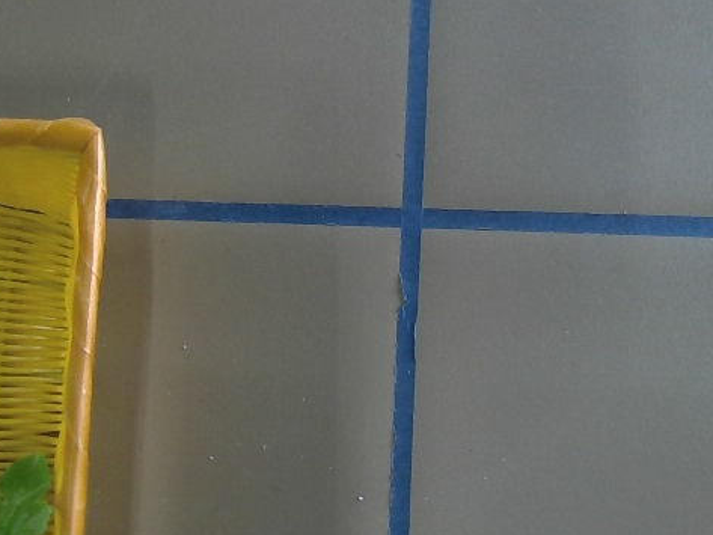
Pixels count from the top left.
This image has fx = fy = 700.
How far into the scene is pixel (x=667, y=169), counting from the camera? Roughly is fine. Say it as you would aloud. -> Thirty-four centimetres.
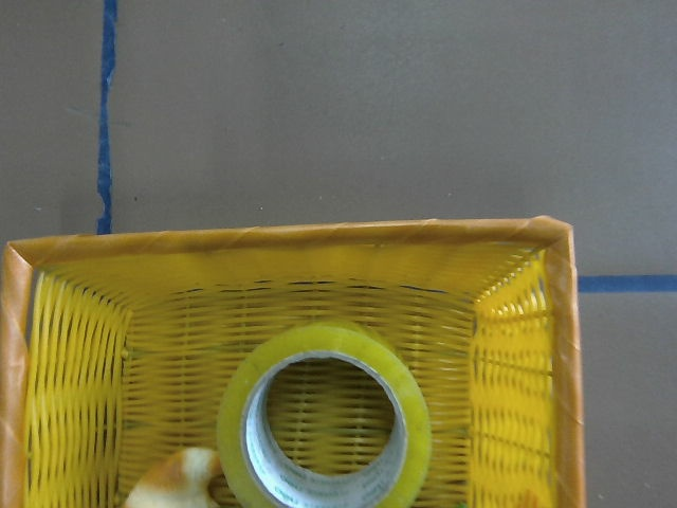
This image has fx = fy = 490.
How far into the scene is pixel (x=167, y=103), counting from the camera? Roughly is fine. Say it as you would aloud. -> Thirty-two centimetres.
